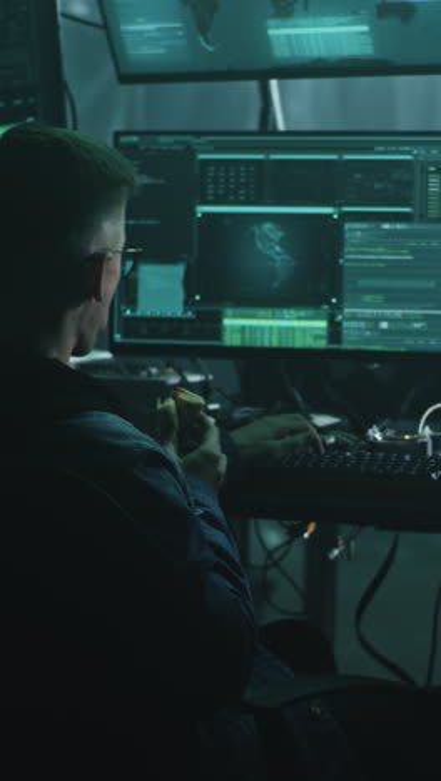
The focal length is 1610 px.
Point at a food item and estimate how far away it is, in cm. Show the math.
Position in the image: (189, 418)
Opposite edges: (186, 387), (191, 449)
Apparent size = √((191 - 186)² + (449 - 387)²) = 62 px
Real size ≈ 10.0 cm
Distance from the camera = focal length · real size / apparent size = 1610 · 10.0 / 62 = 259.7 cm
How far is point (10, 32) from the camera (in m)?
3.398
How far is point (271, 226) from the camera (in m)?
3.106
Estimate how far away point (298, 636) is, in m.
2.509
